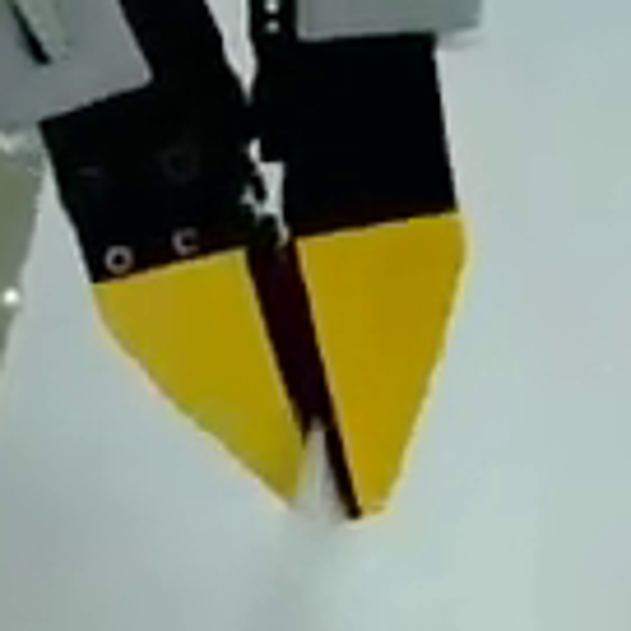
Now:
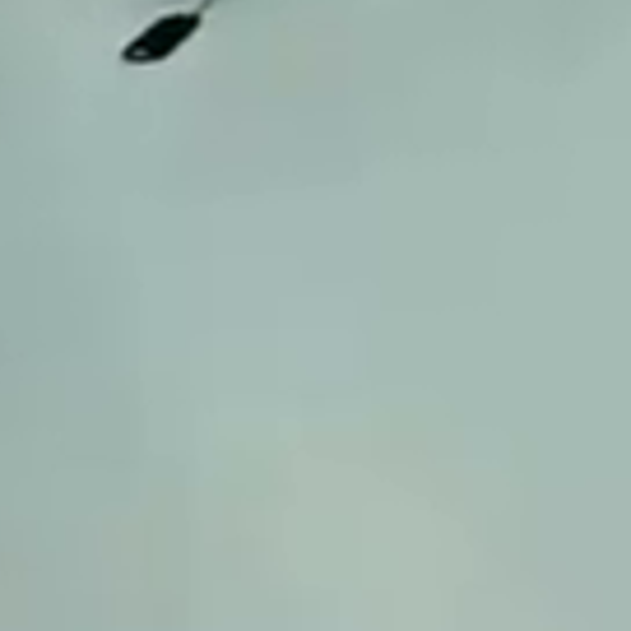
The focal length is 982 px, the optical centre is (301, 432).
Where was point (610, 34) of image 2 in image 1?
out of view
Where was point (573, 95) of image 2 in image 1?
out of view
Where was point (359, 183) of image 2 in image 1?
[617, 148]
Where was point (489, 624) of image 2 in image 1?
[608, 615]
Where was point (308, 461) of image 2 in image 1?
[493, 399]
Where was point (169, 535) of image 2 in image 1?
hidden
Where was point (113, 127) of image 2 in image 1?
hidden
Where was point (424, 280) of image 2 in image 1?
out of view
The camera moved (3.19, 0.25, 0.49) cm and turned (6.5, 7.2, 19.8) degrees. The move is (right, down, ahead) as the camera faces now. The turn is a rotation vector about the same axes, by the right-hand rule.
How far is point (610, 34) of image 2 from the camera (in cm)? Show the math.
In image 1: out of view, so can't triangulate
Estimated depth ≈ 96.7 cm
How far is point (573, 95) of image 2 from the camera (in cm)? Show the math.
In image 1: out of view, so can't triangulate
Estimated depth ≈ 84.0 cm
